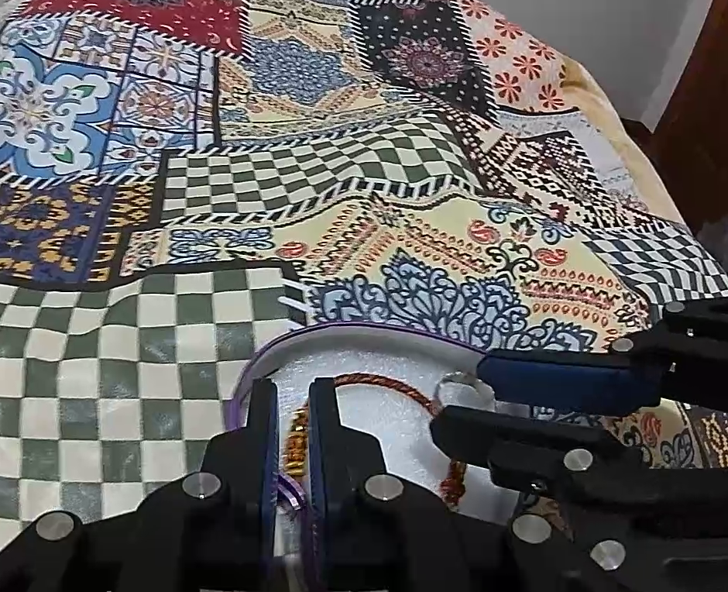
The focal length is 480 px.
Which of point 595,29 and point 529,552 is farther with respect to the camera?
point 595,29

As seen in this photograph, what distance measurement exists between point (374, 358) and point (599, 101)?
57.8 centimetres

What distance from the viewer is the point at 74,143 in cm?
28.2

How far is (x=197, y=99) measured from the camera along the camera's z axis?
0.364 m

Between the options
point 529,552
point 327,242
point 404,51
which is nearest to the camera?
point 529,552

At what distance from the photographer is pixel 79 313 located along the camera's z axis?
164mm

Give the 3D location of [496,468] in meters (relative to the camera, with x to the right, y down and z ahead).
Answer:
(0.034, 0.043, 0.112)

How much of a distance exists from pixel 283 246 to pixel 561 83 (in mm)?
507

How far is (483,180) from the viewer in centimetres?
31.0

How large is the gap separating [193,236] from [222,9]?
15.29 inches

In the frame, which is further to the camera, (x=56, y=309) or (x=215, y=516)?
(x=56, y=309)

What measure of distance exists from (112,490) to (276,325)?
8.7 centimetres

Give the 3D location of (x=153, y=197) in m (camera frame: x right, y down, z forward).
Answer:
(-0.124, -0.058, 0.260)

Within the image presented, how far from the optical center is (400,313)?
20.3 cm

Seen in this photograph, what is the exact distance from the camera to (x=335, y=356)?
164 millimetres

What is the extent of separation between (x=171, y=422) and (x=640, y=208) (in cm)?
48.9

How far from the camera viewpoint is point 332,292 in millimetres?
195

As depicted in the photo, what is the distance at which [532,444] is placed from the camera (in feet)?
0.361

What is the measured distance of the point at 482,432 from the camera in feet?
0.401

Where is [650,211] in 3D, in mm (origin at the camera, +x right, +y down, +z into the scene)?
(314, -85, 442)

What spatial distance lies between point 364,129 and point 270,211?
0.411 feet

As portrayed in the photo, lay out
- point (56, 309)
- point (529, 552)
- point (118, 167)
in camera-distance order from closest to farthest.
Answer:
point (529, 552), point (56, 309), point (118, 167)

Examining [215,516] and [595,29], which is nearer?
[215,516]
